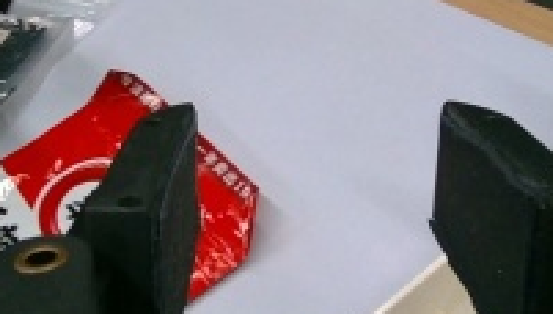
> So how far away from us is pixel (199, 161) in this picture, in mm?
Around 346 millimetres
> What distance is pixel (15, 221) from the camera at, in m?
Around 0.33 metres
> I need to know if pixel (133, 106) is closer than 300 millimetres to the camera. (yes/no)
No
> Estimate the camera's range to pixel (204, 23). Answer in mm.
Around 481 millimetres
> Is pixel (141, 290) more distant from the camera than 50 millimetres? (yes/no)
Yes
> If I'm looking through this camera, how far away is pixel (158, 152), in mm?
Around 86 millimetres
